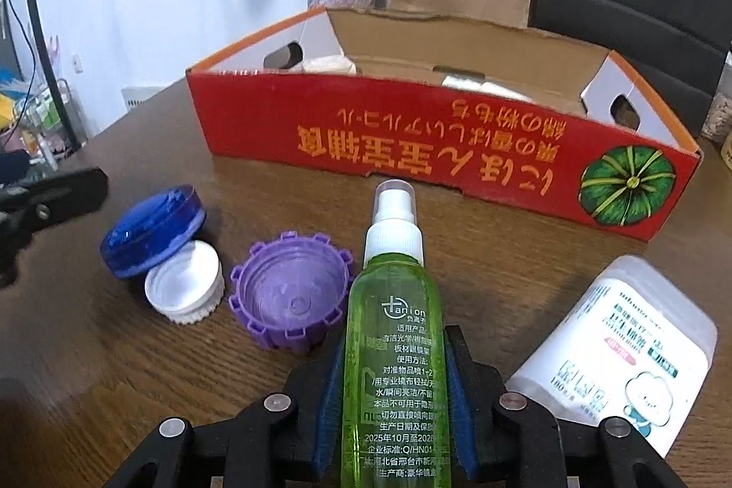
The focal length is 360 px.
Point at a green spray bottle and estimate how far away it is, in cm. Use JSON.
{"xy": [394, 412], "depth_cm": 8.6}
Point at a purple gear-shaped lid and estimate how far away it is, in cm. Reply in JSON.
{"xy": [288, 297], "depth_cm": 14.3}
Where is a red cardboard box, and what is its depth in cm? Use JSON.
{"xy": [552, 150], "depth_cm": 16.9}
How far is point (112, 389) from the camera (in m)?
0.116
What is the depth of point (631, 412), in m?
0.080
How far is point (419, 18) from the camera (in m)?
0.329
